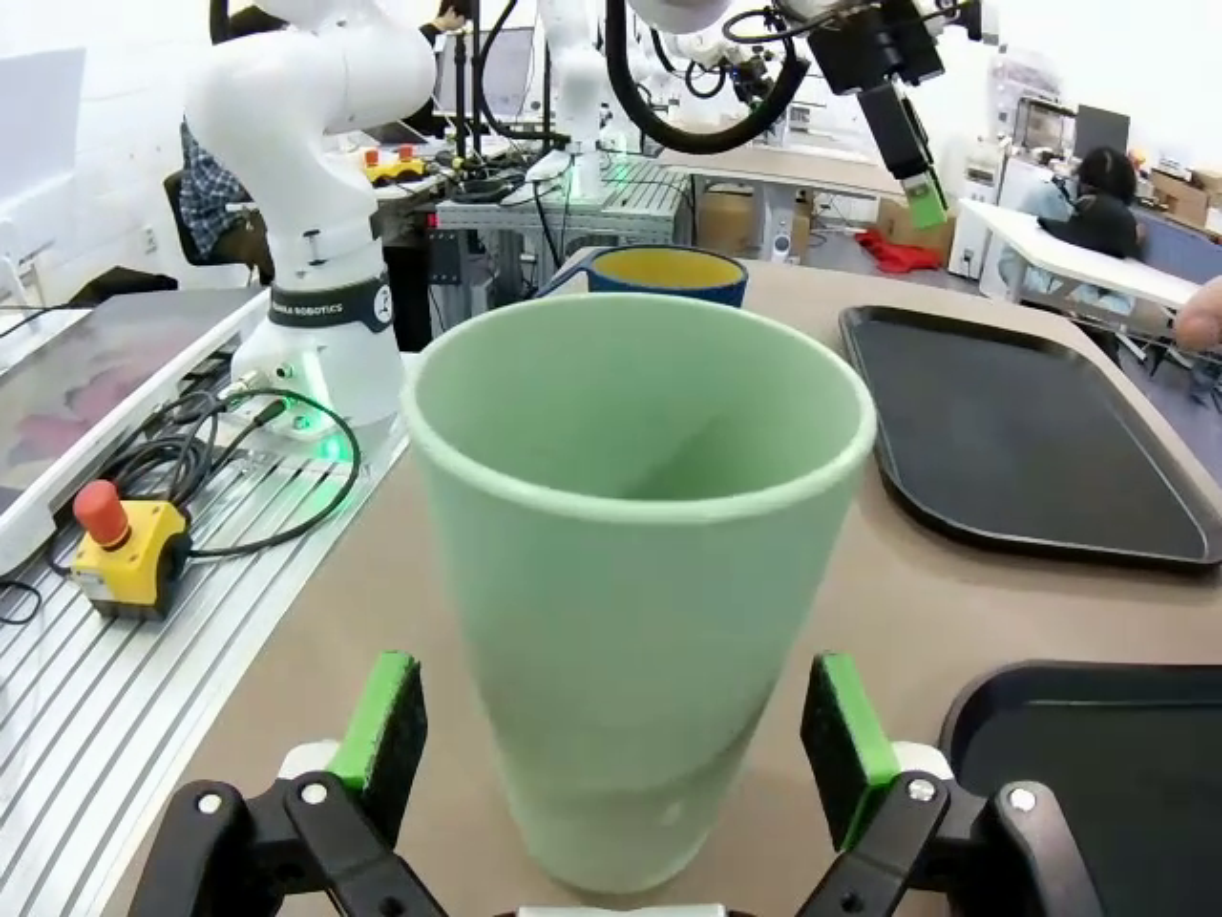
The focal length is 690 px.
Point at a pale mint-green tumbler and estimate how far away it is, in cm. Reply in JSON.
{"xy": [640, 575], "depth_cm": 9.8}
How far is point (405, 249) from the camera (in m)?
2.10
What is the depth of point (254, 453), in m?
0.62
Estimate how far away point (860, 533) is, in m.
0.35
